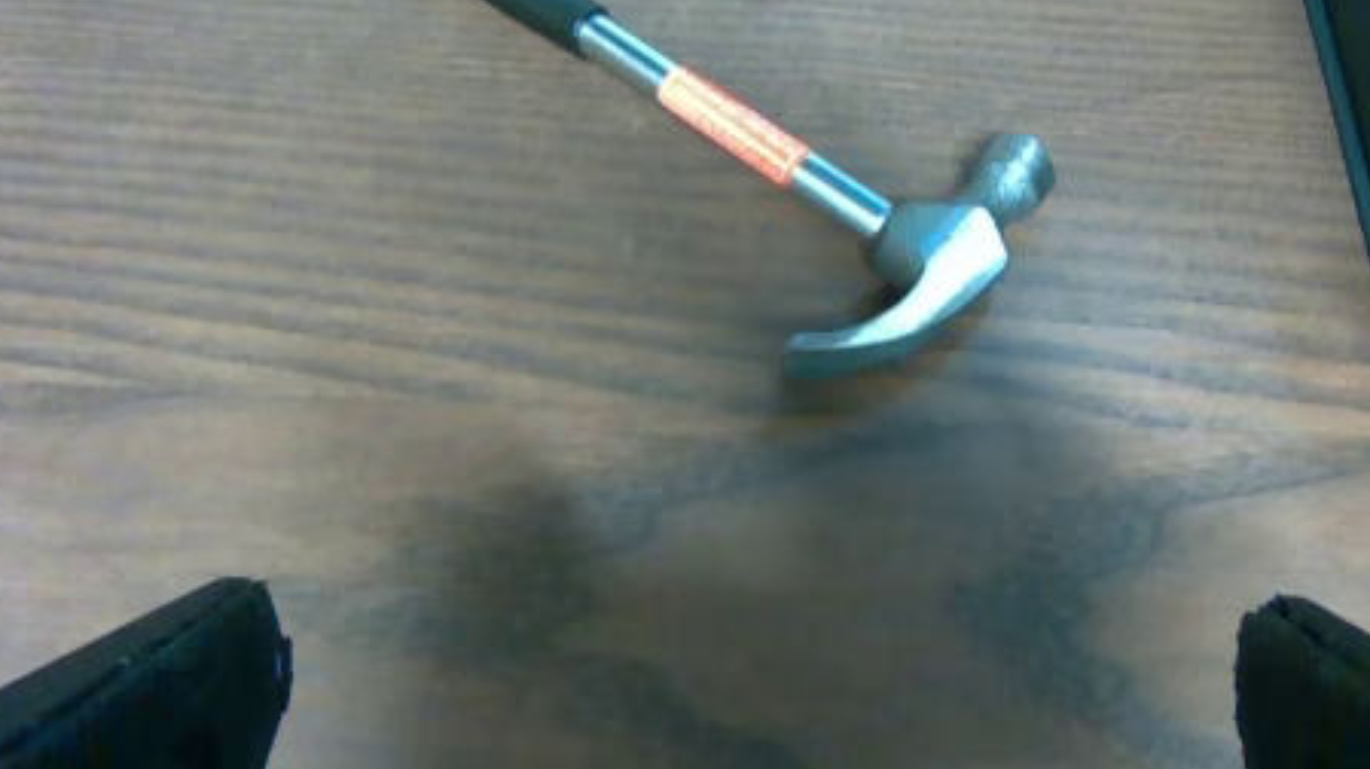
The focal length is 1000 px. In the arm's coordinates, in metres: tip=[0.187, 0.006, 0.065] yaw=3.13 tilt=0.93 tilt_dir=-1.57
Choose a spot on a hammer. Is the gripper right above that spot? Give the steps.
Hammer: at (938, 257)
Spot straight below the gripper: (765, 711)
Offset right in the picture ≈ 0.030 m
Offset up in the picture ≈ 0.075 m
Picture right, in the arm's axes = (cos(yaw), sin(yaw)) = (cos(3.13), sin(3.13)) = (-1.000, 0.012)
Picture up, in the arm's axes = (-sin(yaw), cos(yaw)) = (-0.012, -1.000)
Move = offset right × picture right + offset up × picture up = 0.030 × (-1.000, 0.012) + 0.075 × (-0.012, -1.000) = (-0.031, -0.075) m
Target = tip + move = (0.187, 0.006) + (-0.031, -0.075) = (0.156, -0.069) m
Length of the move = √((-0.031)² + (-0.075)²) = 0.081 m
Lined up (within 0.02 m)? 0.081 ≥ 0.02, so no
